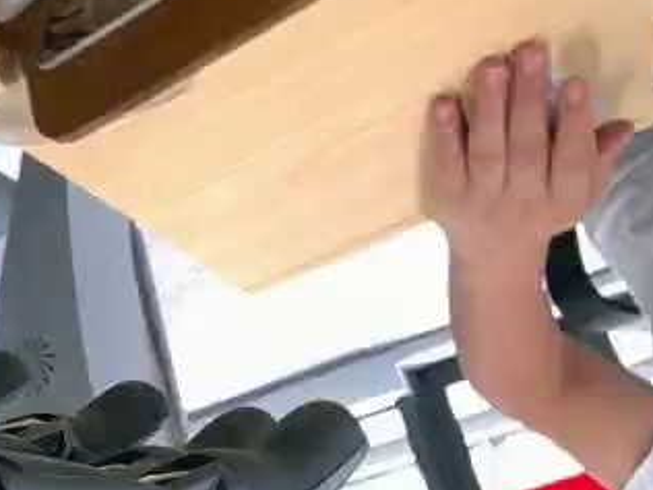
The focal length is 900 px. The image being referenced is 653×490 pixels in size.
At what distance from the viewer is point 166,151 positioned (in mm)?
464

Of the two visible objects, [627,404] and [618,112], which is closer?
[618,112]

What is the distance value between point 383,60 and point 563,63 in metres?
0.111

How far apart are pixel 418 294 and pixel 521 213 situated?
263.2cm

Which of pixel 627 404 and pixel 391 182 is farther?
pixel 627 404

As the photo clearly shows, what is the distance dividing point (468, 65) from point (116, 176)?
19.1 cm

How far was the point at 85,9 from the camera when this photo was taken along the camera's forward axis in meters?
0.139

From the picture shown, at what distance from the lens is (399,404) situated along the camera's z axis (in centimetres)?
382.8

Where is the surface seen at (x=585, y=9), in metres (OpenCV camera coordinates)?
(0.124, -0.117, 0.473)

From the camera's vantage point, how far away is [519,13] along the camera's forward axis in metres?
0.456

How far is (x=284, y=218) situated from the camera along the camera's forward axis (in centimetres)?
57.0

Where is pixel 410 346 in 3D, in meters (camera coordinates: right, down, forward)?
(0.298, 0.386, 3.609)

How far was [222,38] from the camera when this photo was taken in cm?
17.8

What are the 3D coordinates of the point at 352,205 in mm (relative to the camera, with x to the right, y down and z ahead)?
(14, -25, 588)

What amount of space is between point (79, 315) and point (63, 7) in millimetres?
1237

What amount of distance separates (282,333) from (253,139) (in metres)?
2.672

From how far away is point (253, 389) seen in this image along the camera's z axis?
3606mm

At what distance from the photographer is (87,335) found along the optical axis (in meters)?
1.324

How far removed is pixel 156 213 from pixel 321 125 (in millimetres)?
110

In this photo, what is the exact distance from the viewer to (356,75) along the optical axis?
1.501 ft
